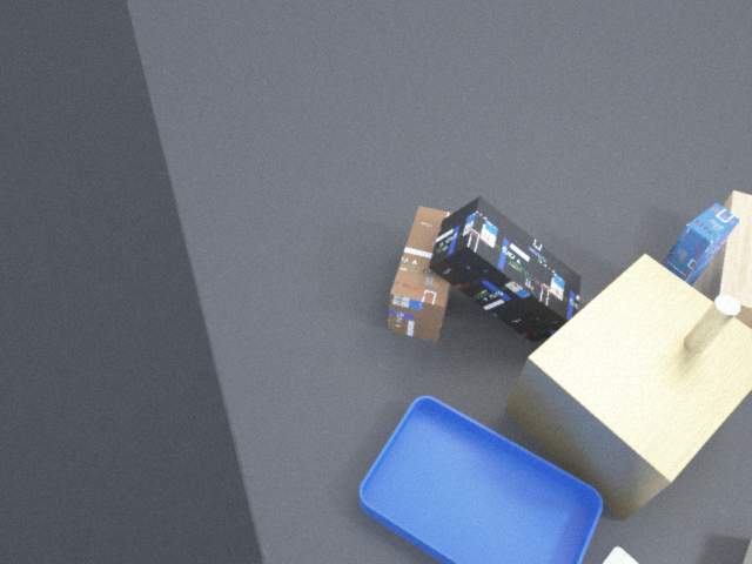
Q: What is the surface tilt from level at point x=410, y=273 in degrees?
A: 0°
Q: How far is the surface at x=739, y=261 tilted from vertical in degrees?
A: 90°
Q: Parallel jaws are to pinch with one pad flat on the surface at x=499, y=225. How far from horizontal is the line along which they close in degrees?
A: 55°
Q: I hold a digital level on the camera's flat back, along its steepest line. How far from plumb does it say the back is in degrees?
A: 55°
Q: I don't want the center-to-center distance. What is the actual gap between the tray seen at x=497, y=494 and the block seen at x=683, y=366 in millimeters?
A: 5mm
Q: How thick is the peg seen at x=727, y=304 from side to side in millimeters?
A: 14mm
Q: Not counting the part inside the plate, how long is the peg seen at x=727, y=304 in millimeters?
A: 45mm
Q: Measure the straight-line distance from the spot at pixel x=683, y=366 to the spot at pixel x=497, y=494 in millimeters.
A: 143mm
